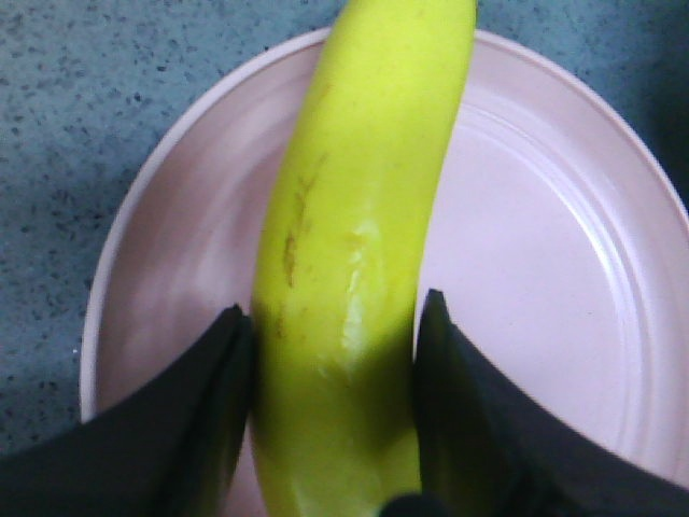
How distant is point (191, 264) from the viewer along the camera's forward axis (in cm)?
15.0

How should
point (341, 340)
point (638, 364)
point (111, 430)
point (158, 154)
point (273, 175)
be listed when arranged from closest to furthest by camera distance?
1. point (111, 430)
2. point (341, 340)
3. point (158, 154)
4. point (273, 175)
5. point (638, 364)

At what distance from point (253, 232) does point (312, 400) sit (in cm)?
6.6

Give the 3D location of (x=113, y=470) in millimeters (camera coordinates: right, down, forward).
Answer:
(-27, 28, 62)

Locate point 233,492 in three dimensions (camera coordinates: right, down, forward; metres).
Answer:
(-0.030, 0.070, 0.144)

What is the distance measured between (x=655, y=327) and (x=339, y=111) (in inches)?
5.70

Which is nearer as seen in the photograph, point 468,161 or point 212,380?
point 212,380

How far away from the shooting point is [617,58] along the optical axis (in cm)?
22.7

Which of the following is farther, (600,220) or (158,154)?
(600,220)

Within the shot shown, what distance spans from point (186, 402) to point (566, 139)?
0.536 ft

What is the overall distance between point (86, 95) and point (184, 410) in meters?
0.116

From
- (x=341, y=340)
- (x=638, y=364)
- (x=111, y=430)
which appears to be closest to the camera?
(x=111, y=430)

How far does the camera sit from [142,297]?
5.33 inches

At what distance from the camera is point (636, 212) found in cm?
19.1

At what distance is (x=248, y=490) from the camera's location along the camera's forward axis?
145 millimetres

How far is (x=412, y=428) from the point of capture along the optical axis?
0.118 m

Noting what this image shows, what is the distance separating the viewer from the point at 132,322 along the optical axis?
0.133 metres

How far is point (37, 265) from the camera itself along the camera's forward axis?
0.472 feet

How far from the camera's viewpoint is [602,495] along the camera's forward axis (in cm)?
6.3

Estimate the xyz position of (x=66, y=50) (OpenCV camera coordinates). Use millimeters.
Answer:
(-83, -55, 158)

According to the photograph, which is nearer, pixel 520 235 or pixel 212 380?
pixel 212 380

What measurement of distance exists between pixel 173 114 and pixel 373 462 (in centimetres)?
11.6

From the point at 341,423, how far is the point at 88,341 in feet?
0.196
